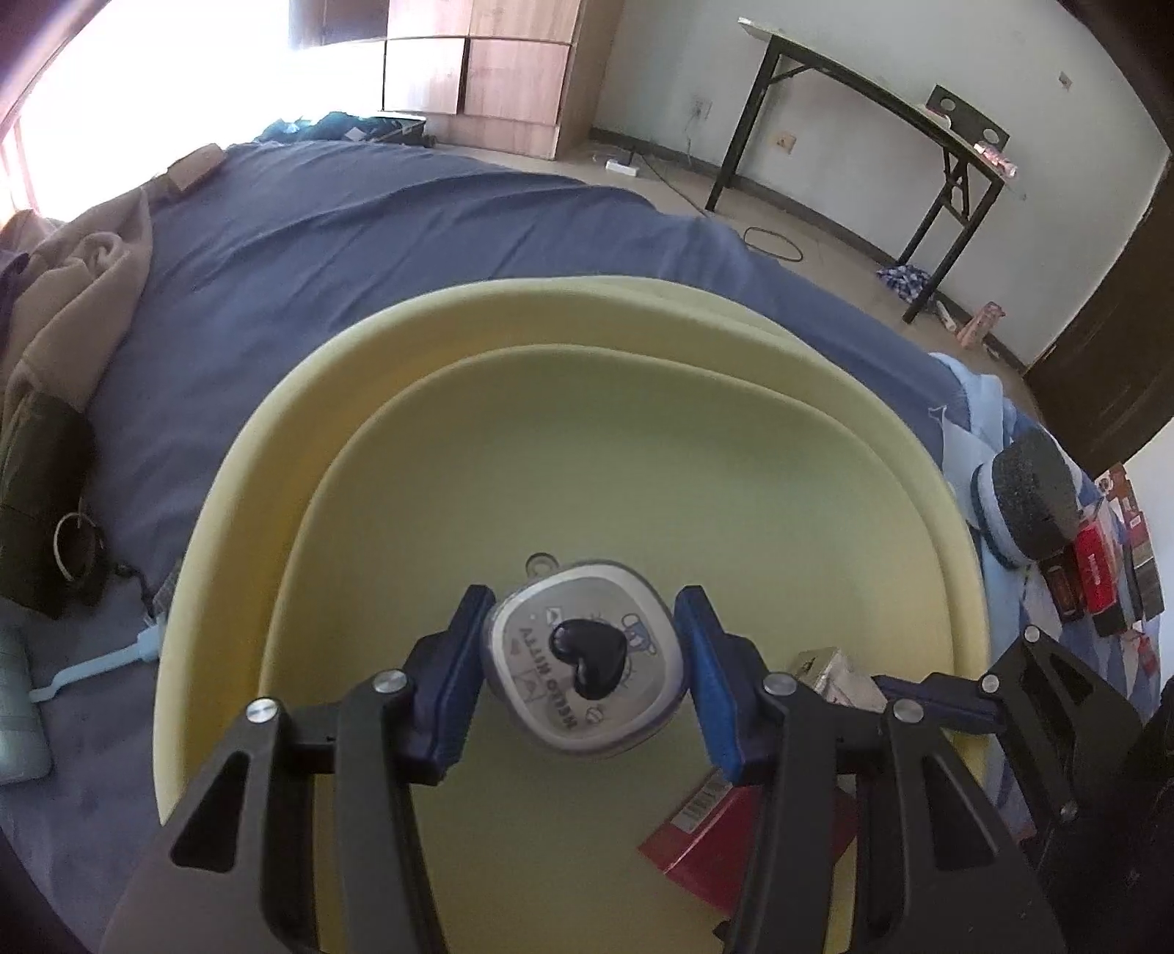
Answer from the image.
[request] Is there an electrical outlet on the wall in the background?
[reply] Yes, there is an electrical outlet on the wall.
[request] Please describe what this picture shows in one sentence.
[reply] A gripper with blue-tipped jaws holds a small Hello Kitty container with a black heart on it over a pale yellow basin, which rests on a blue-covered bed in a room.
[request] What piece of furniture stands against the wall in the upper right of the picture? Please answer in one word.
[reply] Table
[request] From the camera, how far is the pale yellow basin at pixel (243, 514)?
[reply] About 3.0 inches.
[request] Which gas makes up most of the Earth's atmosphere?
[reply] Nitrogen
